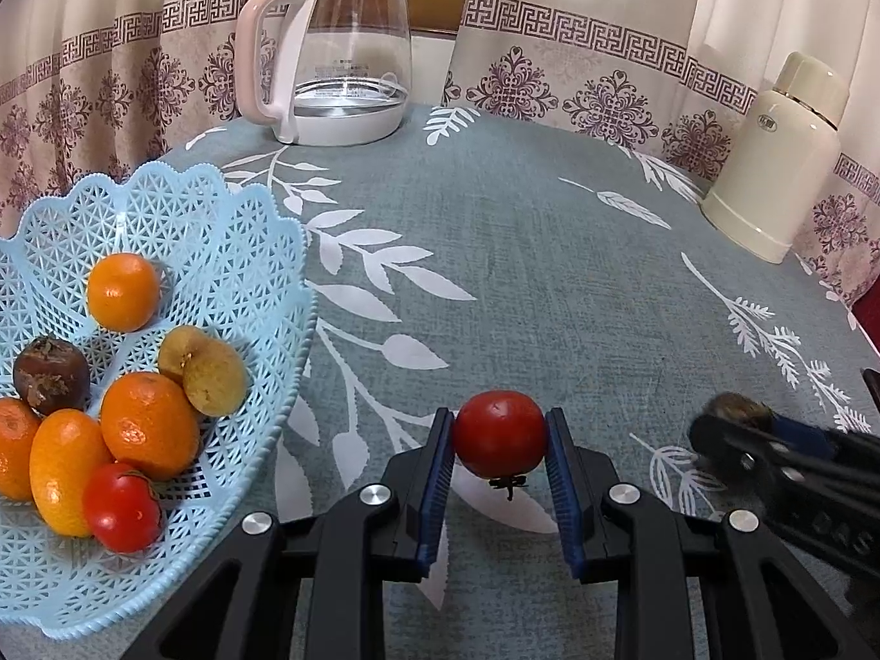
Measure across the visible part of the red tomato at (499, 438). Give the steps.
Actual size ~ 2.6 cm
Edges: (499, 390), (499, 477)
Size in the image = 477 - 390 = 87 px
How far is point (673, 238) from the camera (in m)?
0.317
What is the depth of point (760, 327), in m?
0.253
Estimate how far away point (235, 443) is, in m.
0.102
